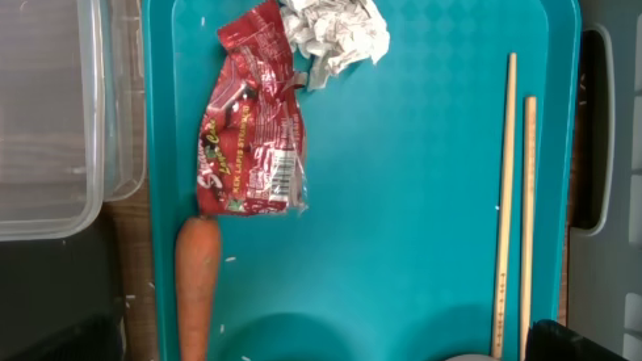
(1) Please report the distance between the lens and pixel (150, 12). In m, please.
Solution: about 0.268 metres
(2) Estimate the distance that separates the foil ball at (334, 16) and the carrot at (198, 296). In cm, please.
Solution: about 20.0 centimetres
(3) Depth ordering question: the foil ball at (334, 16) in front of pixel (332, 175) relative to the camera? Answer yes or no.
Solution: yes
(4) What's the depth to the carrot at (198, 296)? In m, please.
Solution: about 0.288 metres
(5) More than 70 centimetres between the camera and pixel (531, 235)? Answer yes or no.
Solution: no
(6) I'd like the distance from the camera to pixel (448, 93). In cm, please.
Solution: about 31.5 centimetres
